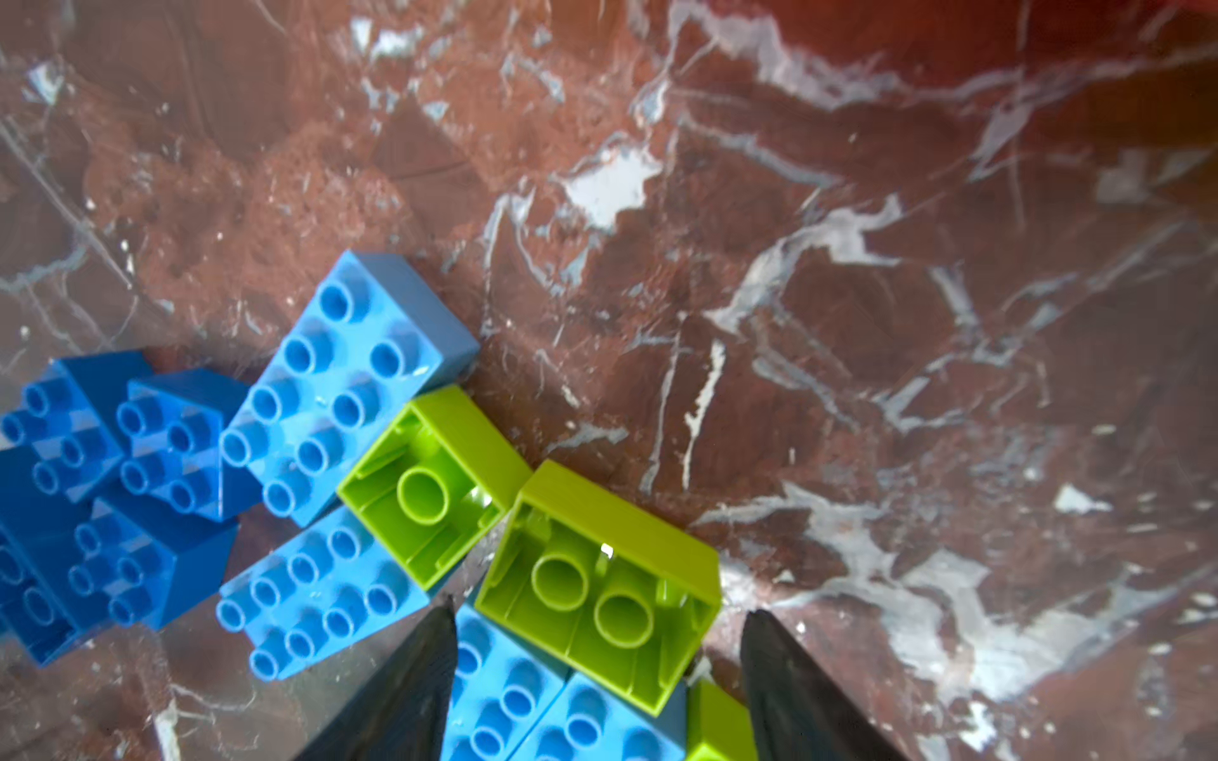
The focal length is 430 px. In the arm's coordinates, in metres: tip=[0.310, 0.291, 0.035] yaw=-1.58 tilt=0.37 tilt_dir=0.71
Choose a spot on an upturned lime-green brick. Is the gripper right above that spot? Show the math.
Upturned lime-green brick: pixel (597, 579)
Where the gripper would land: (591, 618)
Offset right in the picture ≈ 0.000 m
Offset up in the picture ≈ 0.006 m
Picture right, in the arm's axes = (cos(yaw), sin(yaw)) = (cos(-1.58), sin(-1.58)) = (-0.009, -1.000)
Picture up, in the arm's axes = (-sin(yaw), cos(yaw)) = (1.000, -0.009)
Move = offset right × picture right + offset up × picture up = 0.000 × (-0.009, -1.000) + 0.006 × (1.000, -0.009) = (0.006, 0.000) m
Goal = tip + move = (0.310, 0.291) + (0.006, 0.000) = (0.316, 0.291) m
Length of the move = √(0.006² + 0.000²) = 0.006 m
Lined up (within 0.02 m)? 0.006 < 0.02, so yes
